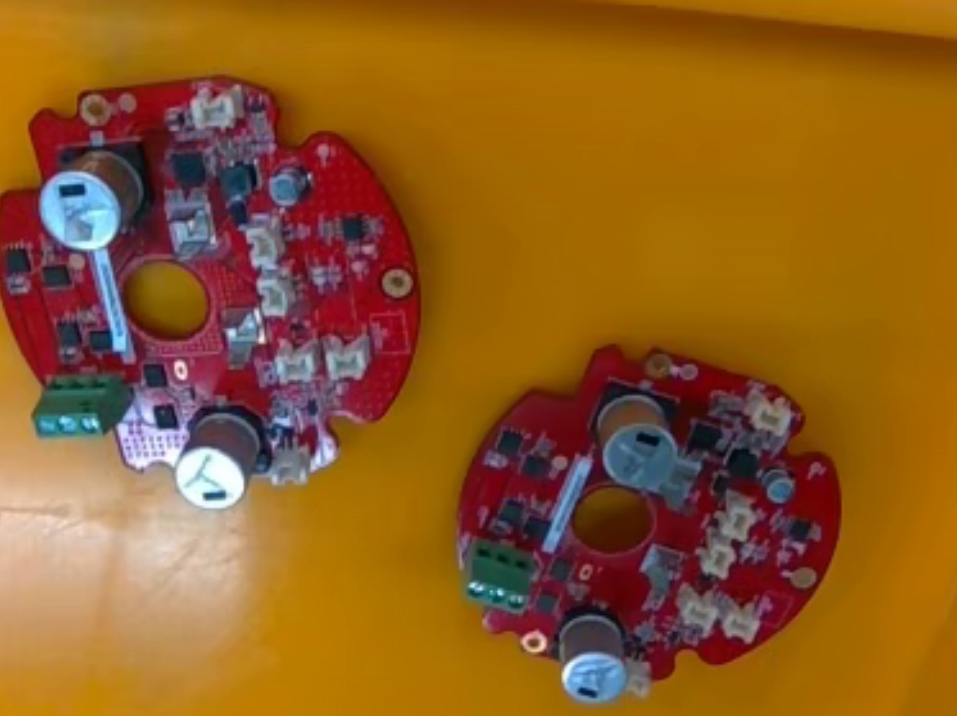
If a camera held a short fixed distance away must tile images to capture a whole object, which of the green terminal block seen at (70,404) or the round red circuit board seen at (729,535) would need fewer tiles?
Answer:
The green terminal block
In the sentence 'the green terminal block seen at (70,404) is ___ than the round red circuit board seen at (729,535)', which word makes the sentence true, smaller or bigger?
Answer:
Smaller
